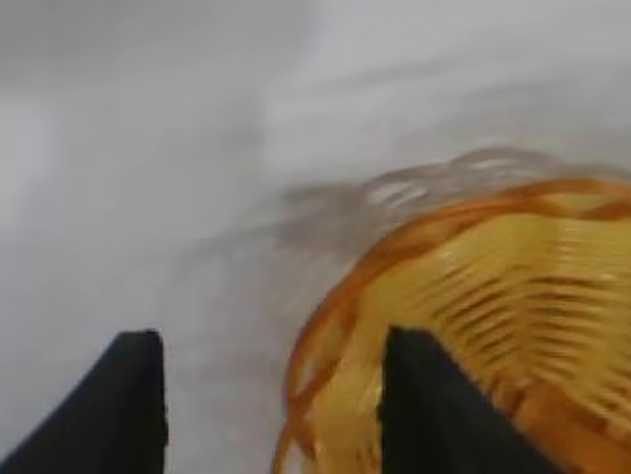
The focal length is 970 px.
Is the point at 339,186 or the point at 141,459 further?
the point at 339,186

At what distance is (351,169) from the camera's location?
21.7 centimetres

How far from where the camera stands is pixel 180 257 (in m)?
0.22

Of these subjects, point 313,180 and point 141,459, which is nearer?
point 141,459

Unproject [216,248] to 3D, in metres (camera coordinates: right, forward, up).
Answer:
(-0.023, 0.219, -0.003)

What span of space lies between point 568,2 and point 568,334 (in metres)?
0.07

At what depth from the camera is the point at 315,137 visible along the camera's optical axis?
217 mm

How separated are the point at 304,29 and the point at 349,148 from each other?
0.096 ft

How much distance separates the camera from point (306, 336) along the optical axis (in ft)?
0.70

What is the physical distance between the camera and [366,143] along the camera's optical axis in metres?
0.22

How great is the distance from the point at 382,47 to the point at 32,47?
0.258 ft

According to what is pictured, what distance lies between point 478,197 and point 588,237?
0.03m

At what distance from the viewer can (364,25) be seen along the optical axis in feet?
0.71

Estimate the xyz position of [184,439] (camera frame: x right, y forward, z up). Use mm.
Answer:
(-30, 225, -46)

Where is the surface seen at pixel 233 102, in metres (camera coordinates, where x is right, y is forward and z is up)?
(-0.019, 0.218, 0.031)

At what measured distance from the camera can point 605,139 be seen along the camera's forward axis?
0.22 m

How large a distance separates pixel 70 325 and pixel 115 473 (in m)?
0.13

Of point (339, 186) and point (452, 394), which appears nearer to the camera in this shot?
point (452, 394)

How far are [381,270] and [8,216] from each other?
85mm

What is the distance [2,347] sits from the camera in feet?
0.72

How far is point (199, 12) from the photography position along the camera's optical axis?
218mm
